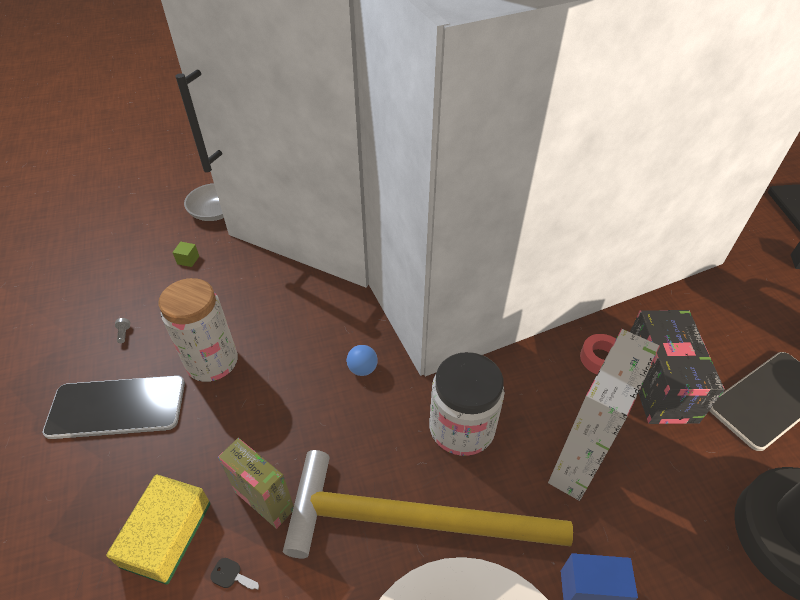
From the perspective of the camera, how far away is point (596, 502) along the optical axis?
656 mm

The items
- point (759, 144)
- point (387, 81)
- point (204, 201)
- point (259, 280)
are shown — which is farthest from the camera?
point (204, 201)

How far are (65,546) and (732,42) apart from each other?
2.783 feet

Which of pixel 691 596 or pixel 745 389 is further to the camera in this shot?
pixel 745 389

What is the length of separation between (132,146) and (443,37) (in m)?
0.868

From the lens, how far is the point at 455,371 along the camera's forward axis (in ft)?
2.114

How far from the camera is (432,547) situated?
62.3cm

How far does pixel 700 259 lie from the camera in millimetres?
864

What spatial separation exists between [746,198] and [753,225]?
8.05 inches

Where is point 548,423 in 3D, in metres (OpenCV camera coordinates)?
(0.182, 0.151, 0.722)

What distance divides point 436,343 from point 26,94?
1.090 metres

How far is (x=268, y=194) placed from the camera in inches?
32.51

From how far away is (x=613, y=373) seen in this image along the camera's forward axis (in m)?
0.549

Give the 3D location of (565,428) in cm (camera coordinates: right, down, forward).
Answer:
(20.2, 15.6, 71.7)

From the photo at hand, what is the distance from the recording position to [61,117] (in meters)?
1.179

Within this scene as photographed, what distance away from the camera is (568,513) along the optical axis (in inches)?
25.50

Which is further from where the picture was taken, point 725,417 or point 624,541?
point 725,417
